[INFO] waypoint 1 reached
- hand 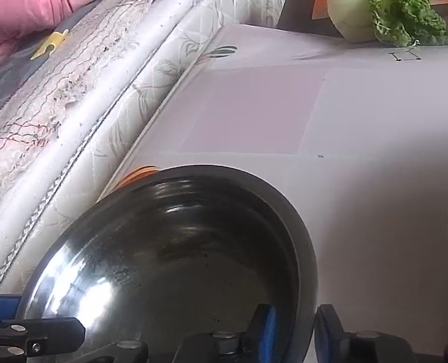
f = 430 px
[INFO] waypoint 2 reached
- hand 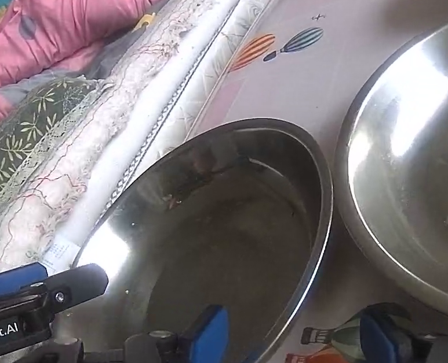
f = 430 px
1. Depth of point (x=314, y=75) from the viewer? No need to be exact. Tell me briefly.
In camera coordinates, point (x=314, y=75) has a depth of 33cm.
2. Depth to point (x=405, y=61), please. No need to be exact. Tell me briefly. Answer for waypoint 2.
Measured from the camera, point (x=405, y=61) is 21cm away.
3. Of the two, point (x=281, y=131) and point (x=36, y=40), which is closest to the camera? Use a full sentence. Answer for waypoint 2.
Of point (x=281, y=131) and point (x=36, y=40), the lower depth value goes to point (x=281, y=131).
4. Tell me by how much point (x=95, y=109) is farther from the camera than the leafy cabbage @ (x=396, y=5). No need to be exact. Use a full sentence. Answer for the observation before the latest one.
Behind the leafy cabbage @ (x=396, y=5), at a greater camera distance, sits point (x=95, y=109), by 8cm.
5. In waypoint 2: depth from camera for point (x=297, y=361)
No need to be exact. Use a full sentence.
From the look of it, point (x=297, y=361) is 17cm from the camera.
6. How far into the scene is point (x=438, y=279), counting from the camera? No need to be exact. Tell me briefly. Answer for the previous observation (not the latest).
The estimated depth of point (x=438, y=279) from the camera is 18cm.
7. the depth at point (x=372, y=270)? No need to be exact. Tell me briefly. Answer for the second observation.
Measured from the camera, point (x=372, y=270) is 18cm away.
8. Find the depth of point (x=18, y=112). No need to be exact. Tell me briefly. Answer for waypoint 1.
Point (x=18, y=112) lies at roughly 40cm from the camera.
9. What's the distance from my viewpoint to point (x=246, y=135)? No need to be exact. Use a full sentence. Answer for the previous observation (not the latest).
From the look of it, point (x=246, y=135) is 31cm from the camera.
